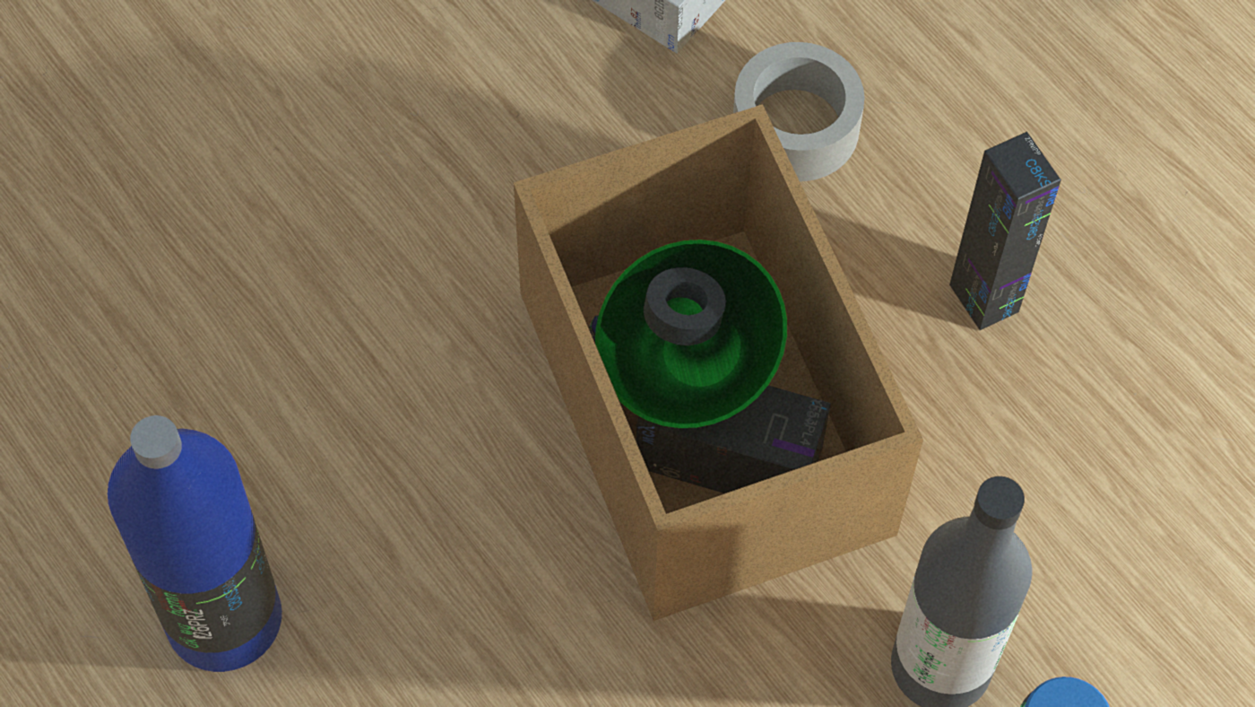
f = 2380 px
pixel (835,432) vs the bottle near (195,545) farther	Pixel (835,432).
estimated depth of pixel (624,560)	6.0 feet.
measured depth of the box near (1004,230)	5.8 feet.
